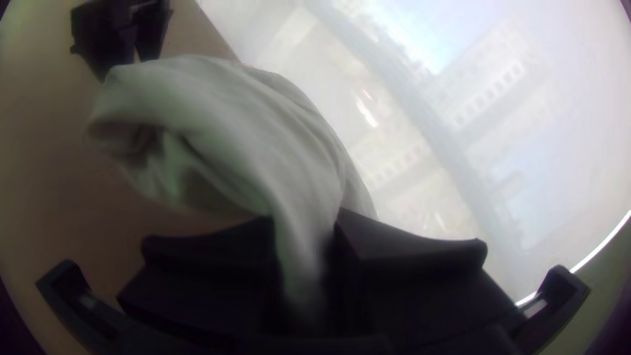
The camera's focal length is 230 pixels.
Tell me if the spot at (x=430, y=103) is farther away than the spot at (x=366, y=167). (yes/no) No
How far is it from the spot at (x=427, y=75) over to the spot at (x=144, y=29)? Around 51.7 centimeters
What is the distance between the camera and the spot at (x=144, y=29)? Around 16.0 centimeters
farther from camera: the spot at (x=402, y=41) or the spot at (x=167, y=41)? The spot at (x=402, y=41)
